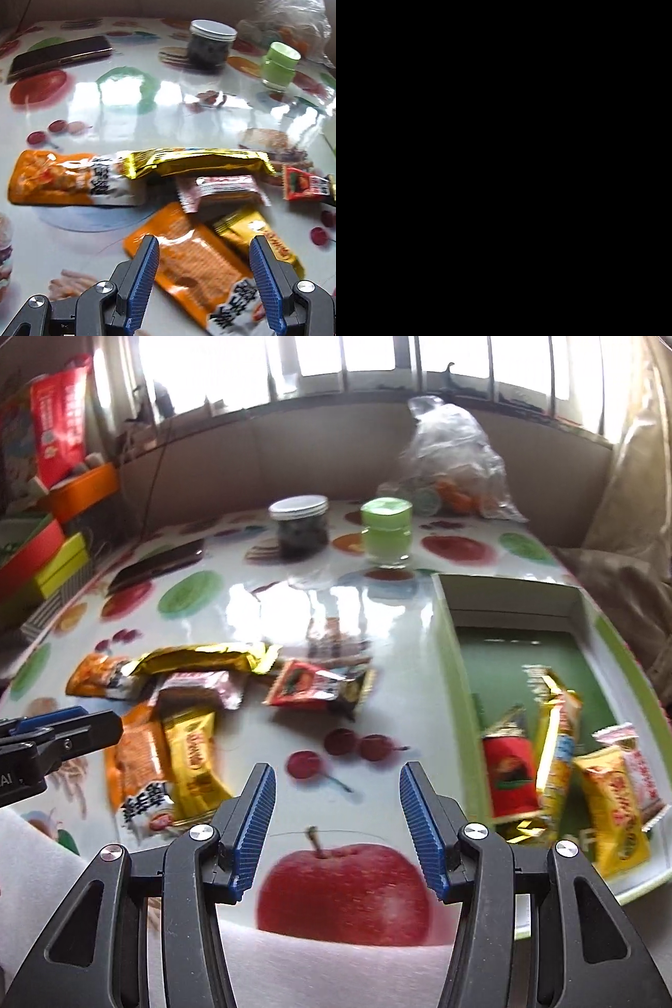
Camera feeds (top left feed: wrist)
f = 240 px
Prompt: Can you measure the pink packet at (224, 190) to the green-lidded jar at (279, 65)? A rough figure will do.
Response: 242 mm

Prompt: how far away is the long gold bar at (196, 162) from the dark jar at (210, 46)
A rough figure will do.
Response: 220 mm

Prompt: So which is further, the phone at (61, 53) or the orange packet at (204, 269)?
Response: the phone

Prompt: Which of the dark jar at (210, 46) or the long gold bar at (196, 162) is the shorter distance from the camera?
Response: the long gold bar

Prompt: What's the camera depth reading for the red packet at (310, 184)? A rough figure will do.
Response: 194 mm

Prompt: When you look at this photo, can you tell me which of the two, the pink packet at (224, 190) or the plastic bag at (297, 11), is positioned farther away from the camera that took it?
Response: the plastic bag

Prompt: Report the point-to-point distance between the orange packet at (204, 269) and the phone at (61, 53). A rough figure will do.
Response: 346 mm

